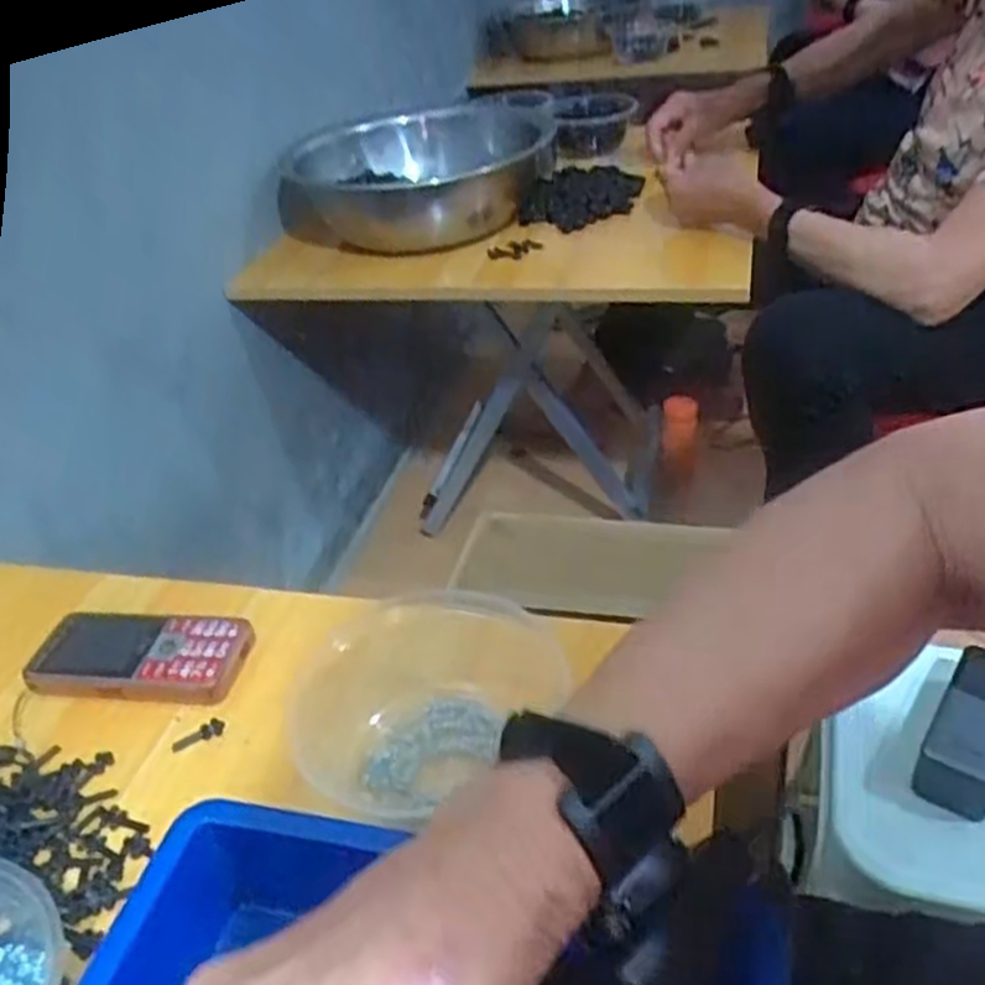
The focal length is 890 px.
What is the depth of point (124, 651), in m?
0.52
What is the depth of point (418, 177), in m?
1.09
